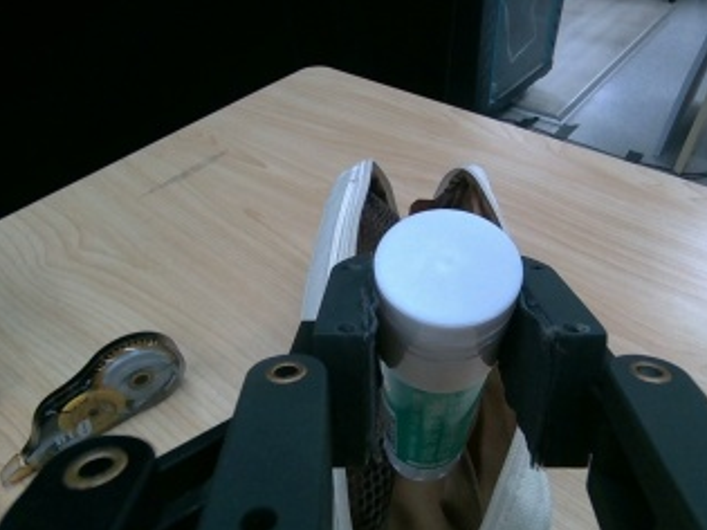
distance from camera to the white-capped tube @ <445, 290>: 8.3 centimetres.
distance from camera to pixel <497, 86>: 161.1 centimetres.
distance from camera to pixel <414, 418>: 10.5 centimetres.
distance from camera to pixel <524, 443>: 14.2 centimetres.
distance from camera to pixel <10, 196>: 73.1 centimetres.
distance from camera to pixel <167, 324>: 33.3 centimetres.
